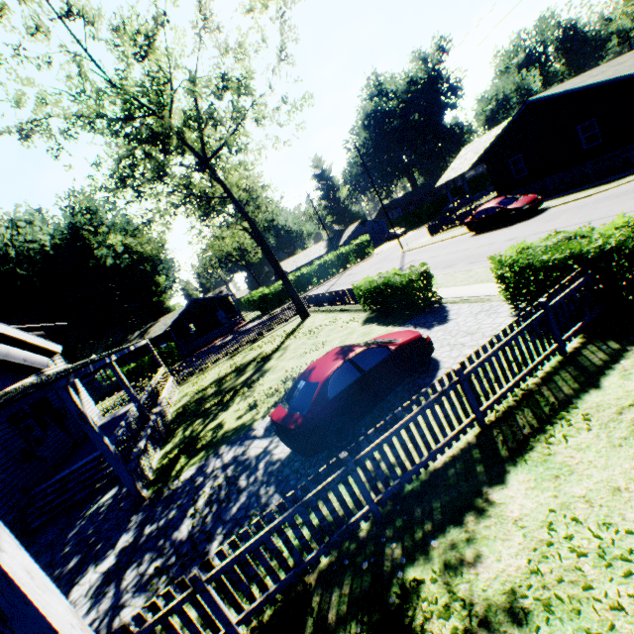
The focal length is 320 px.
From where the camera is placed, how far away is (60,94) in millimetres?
18703

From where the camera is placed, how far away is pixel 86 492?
1198 centimetres

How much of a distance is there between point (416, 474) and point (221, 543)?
13.7ft

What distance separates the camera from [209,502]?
7809 millimetres

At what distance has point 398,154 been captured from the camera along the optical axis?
249 feet

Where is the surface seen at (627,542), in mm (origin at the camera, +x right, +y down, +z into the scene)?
(3299, 2394, 3367)

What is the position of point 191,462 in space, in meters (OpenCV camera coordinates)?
(-4.22, 4.88, 10.66)

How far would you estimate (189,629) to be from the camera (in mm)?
4191

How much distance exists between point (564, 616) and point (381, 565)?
2.07m

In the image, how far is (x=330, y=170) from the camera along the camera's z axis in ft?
246

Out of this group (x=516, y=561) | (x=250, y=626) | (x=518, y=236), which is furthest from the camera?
(x=518, y=236)

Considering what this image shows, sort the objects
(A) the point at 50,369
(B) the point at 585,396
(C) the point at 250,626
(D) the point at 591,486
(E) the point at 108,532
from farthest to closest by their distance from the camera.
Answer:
(A) the point at 50,369, (E) the point at 108,532, (B) the point at 585,396, (C) the point at 250,626, (D) the point at 591,486

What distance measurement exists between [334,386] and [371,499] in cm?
274

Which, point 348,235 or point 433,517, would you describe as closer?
point 433,517

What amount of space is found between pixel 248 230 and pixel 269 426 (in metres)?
49.5

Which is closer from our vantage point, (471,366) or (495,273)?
(471,366)

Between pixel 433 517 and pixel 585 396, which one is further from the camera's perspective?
pixel 585 396

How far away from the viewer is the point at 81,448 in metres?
16.3

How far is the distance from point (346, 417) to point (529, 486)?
12.1 ft

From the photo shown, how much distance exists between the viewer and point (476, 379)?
584 centimetres

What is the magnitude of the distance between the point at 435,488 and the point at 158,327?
53733 millimetres

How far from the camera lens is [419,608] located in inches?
144

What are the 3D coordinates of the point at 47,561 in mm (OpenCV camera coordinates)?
(-7824, 7077, 9188)
